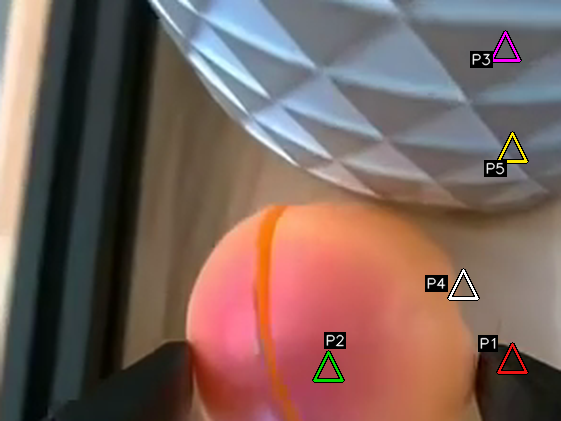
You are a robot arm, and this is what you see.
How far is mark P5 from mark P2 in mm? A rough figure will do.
42 mm
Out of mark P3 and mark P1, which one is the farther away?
mark P1
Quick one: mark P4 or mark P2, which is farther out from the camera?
mark P4
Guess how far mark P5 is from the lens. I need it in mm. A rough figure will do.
88 mm
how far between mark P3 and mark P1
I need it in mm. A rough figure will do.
54 mm
